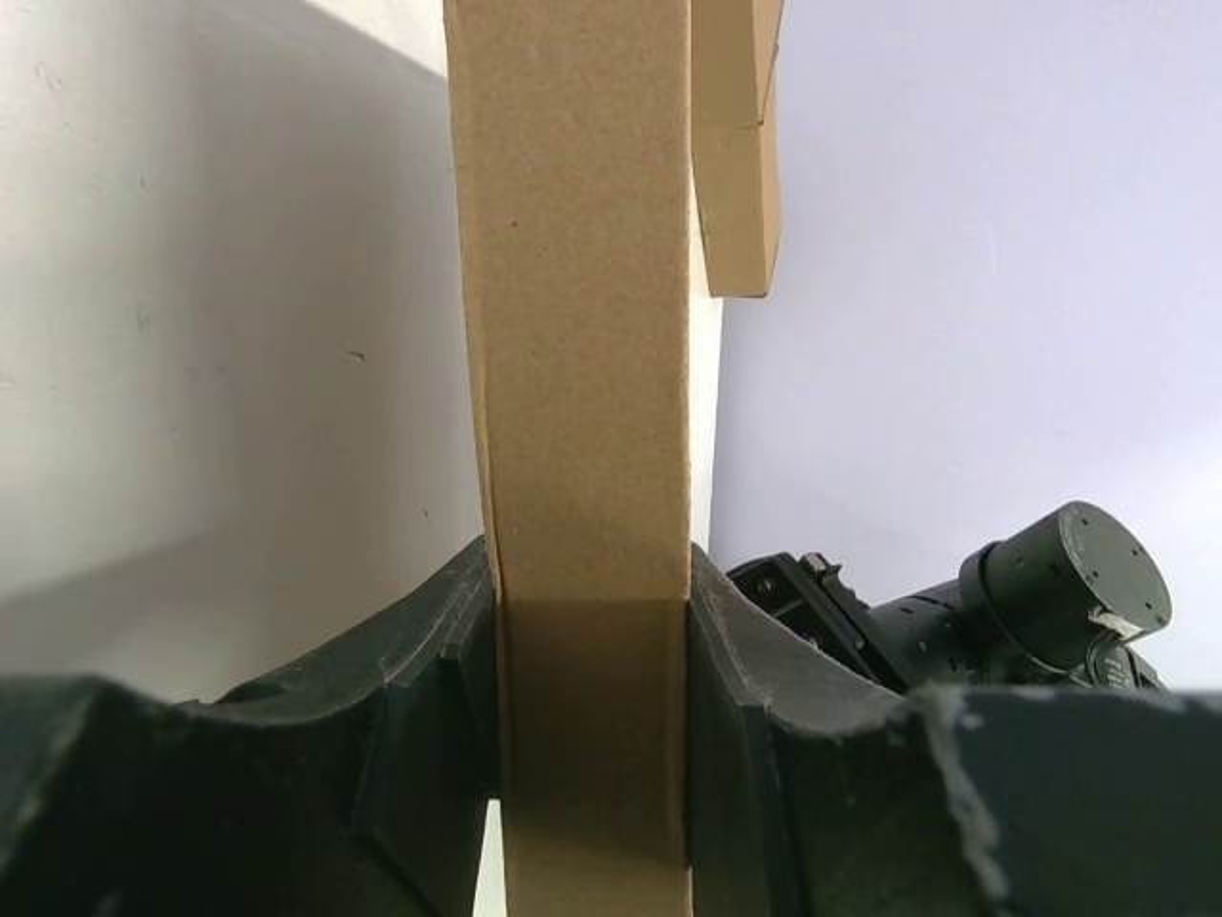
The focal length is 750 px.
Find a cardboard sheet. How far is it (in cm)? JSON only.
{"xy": [569, 90], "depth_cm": 9.2}
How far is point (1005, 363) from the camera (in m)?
0.729
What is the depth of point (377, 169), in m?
0.201
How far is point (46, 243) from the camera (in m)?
0.120
